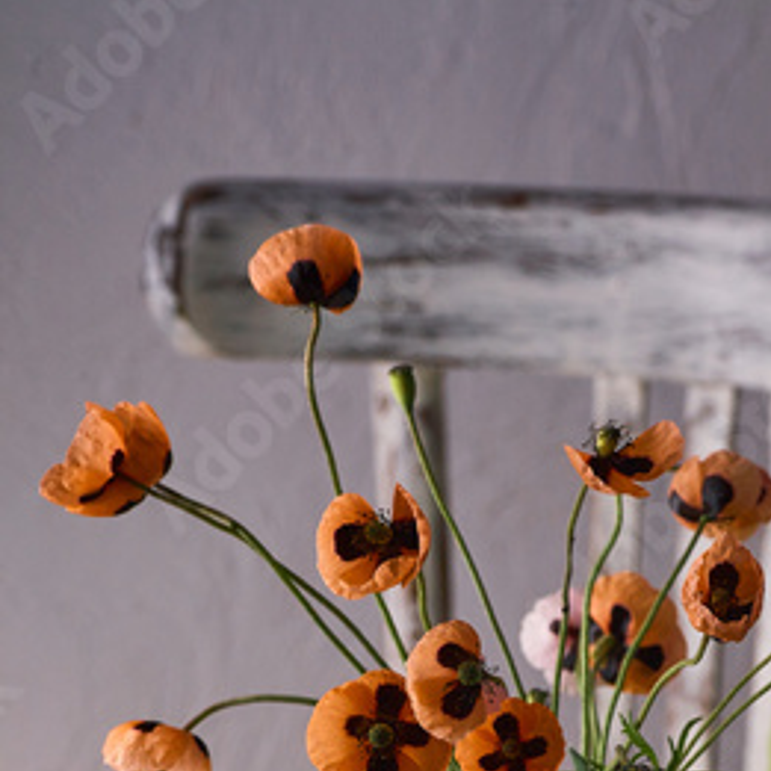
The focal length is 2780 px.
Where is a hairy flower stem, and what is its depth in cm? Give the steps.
Pixel: (459, 542)
Endpoints: (397, 394), (524, 695)
Size in the image = sqrt((524 - 397)^2 + (695 - 394)^2) = 327 px
Actual size ≈ 9.5 cm
Depth = focal length * actual size / size in the image = 2780 * 9.5 / 327 = 80.8 cm
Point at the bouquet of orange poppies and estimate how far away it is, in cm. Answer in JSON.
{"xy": [477, 669], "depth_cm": 78.1}
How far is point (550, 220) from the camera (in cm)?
141.7
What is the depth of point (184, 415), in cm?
182.7
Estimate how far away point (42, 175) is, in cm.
178.9
